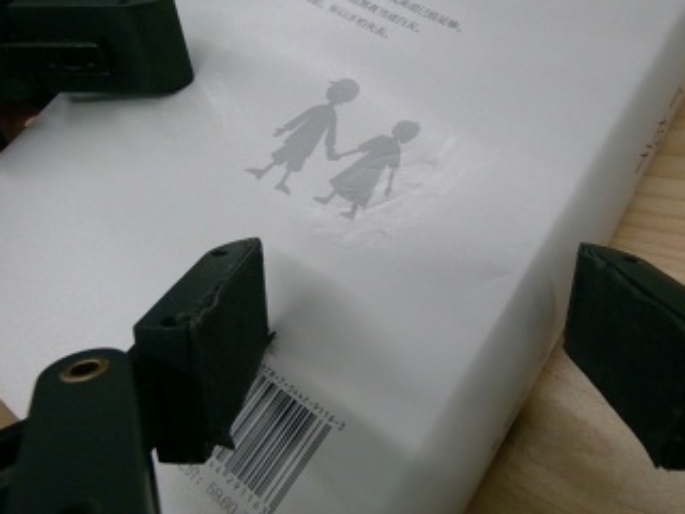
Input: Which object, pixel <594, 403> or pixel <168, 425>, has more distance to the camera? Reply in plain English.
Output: Looking at pixel <594, 403> and pixel <168, 425>, the one further back is pixel <594, 403>.
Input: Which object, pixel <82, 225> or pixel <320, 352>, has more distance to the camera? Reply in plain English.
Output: Looking at pixel <82, 225> and pixel <320, 352>, the one further back is pixel <82, 225>.
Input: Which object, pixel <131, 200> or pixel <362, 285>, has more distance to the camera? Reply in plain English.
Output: Looking at pixel <131, 200> and pixel <362, 285>, the one further back is pixel <131, 200>.
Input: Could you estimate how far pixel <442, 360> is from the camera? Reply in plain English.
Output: From the viewpoint of this photo, pixel <442, 360> is 3.5in away.
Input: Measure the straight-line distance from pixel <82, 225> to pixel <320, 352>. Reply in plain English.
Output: Measured in 3D, the distance from pixel <82, 225> to pixel <320, 352> is 3.1in.
